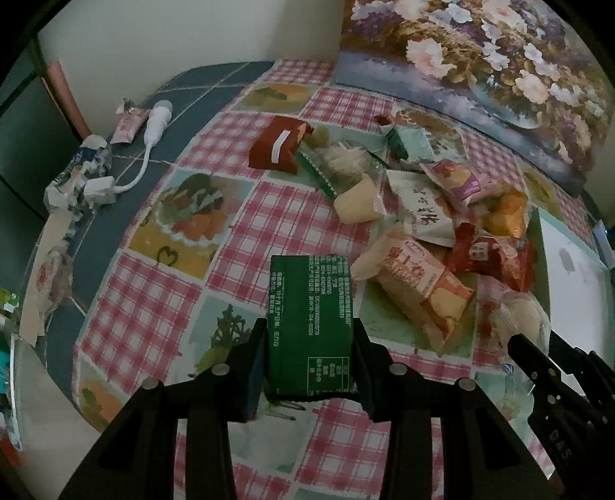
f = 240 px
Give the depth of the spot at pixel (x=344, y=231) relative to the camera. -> 21.2 centimeters
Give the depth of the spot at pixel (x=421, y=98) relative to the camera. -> 31.6 centimeters
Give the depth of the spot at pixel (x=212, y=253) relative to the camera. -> 20.4 centimeters
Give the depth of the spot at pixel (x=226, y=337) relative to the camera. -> 17.0 centimeters
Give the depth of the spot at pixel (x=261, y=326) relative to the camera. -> 10.1 centimeters
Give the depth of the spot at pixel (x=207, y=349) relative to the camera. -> 16.5 centimeters
